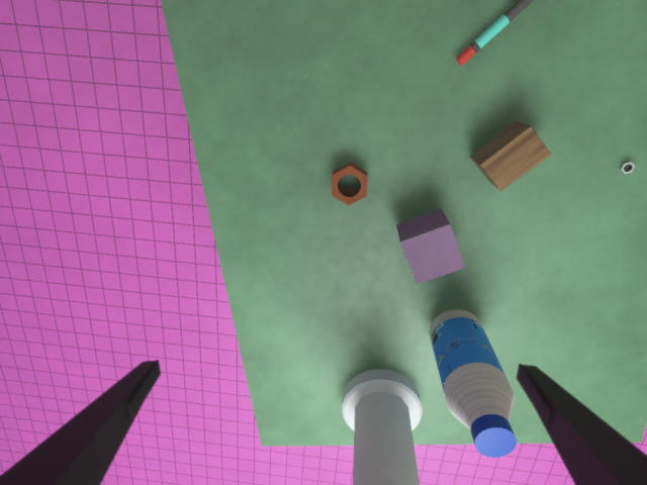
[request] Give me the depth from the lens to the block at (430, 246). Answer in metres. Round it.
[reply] 0.36 metres.
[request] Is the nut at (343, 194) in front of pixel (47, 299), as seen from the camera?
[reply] Yes.
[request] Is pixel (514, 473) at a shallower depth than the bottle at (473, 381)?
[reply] No.
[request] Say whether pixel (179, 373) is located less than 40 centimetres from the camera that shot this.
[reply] No.
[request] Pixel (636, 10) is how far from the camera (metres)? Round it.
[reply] 0.32 metres.
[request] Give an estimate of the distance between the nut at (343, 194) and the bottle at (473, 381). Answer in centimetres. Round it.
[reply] 19 centimetres.
